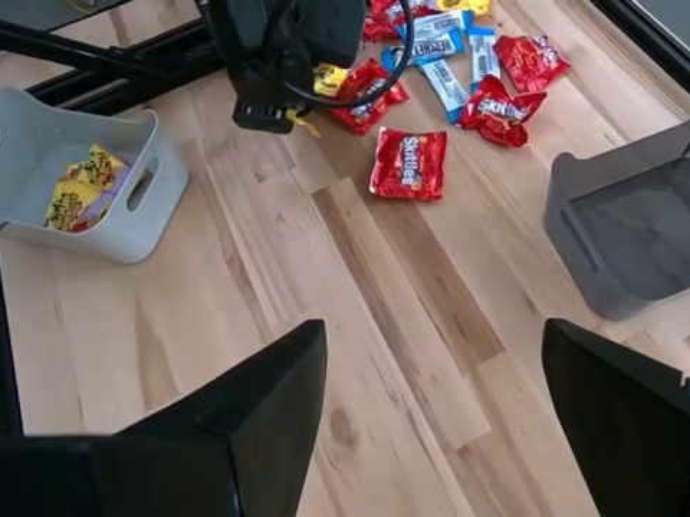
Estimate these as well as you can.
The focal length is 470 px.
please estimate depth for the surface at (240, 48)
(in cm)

Its depth is about 30.9cm.

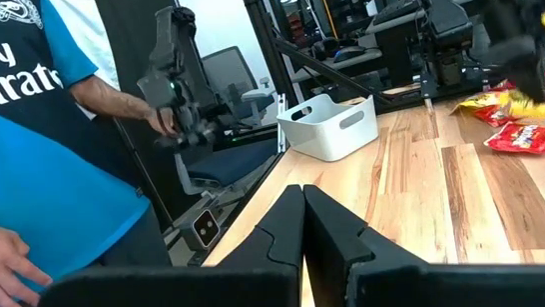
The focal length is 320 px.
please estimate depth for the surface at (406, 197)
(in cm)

Its depth is about 42.2cm.

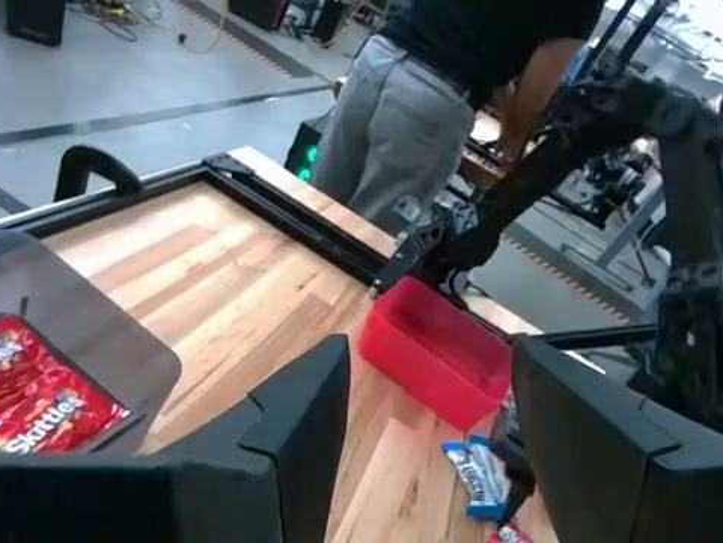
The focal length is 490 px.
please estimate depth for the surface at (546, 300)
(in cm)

Its depth is about 310.5cm.

